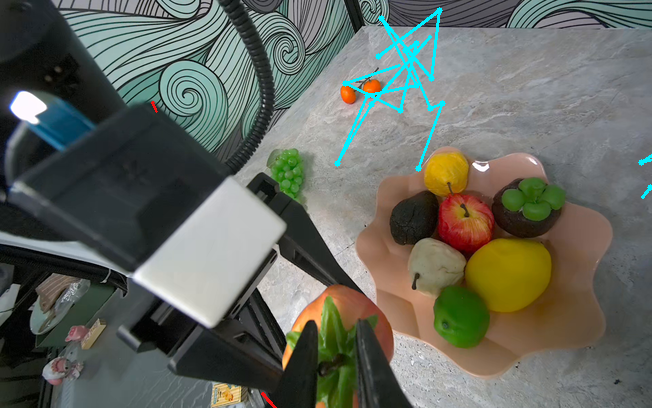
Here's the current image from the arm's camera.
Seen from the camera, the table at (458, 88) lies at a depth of 17.9in.
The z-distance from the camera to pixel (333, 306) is 4.3in.
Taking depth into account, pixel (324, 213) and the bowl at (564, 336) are 13.7in apart.
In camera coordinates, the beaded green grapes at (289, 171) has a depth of 19.7in.
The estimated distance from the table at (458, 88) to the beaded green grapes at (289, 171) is 14.8in.
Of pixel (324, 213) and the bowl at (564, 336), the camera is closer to the bowl at (564, 336).
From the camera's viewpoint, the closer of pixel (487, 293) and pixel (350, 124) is pixel (487, 293).
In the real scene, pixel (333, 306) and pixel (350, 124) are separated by 19.2in, point to point.
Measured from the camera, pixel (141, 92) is 20.5in away.
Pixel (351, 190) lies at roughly 17.8in from the camera.
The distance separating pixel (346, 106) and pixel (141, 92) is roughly 18.7in.
